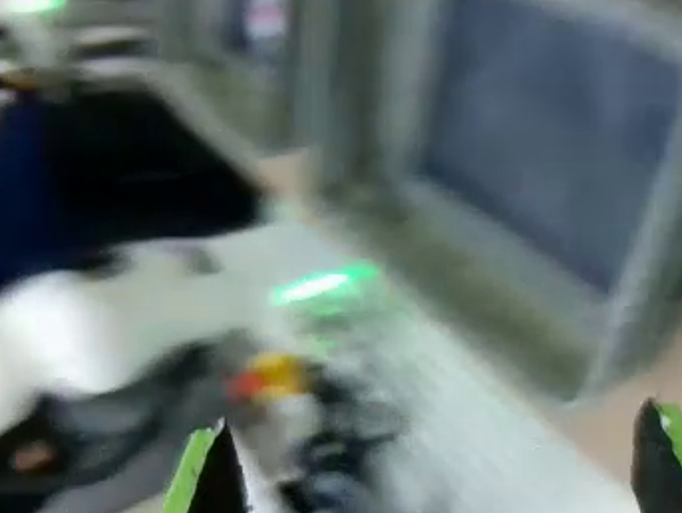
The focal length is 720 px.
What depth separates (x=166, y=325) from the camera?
0.804 m

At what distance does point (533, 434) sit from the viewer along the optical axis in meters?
0.727

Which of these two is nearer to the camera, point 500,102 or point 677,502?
point 677,502

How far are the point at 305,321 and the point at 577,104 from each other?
0.579m

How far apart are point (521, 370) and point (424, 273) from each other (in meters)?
0.111

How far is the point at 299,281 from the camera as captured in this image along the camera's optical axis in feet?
2.972

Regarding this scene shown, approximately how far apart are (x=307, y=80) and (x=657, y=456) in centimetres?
49.0

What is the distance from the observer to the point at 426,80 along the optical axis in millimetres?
521

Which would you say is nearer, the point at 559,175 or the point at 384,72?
the point at 559,175

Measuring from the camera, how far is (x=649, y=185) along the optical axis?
1.266 ft

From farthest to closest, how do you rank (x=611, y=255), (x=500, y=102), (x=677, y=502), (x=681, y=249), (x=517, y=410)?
(x=517, y=410) → (x=500, y=102) → (x=611, y=255) → (x=681, y=249) → (x=677, y=502)

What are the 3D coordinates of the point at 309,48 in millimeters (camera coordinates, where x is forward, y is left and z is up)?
(553, 27, 161)

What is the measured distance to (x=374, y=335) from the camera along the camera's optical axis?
928 mm

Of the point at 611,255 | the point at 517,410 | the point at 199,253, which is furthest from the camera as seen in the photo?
the point at 199,253

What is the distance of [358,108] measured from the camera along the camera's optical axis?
539mm

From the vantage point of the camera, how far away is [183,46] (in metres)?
0.787

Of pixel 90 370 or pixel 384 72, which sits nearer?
pixel 384 72

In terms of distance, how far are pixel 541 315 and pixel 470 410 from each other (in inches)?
14.33

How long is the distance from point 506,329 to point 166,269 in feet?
1.624

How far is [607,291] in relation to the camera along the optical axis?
426 mm

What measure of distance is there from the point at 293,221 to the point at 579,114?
0.575m

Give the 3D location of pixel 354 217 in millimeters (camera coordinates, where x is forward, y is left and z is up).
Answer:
(542, -10, 29)

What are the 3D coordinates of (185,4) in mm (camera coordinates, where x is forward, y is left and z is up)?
(766, 176, 277)
